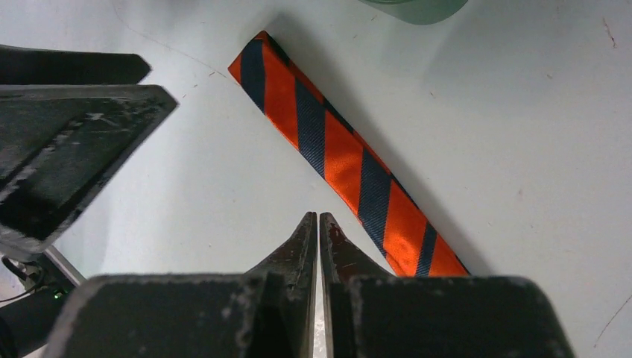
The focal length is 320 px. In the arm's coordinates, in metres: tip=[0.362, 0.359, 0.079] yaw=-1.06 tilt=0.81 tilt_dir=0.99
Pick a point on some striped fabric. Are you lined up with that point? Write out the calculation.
Striped fabric: pixel (301, 113)
Where the gripper would land if lowered vertically: (360, 192)
Gap right in the image ~ -0.035 m
Gap up in the image ~ 0.050 m
Image right, in the arm's axes = (cos(yaw), sin(yaw)) = (cos(-1.06), sin(-1.06)) = (0.489, -0.872)
Image up, in the arm's axes = (-sin(yaw), cos(yaw)) = (0.872, 0.489)
Move = gap right * image right + gap up * image up = -0.035 * (0.489, -0.872) + 0.050 * (0.872, 0.489) = (0.026, 0.055) m
Target = tip + move = (0.362, 0.359) + (0.026, 0.055) = (0.388, 0.414) m
Distance to move = sqrt(0.026**2 + 0.055**2) = 0.061 m
Lined up (within 0.02 m)? 0.061 >= 0.02, so no
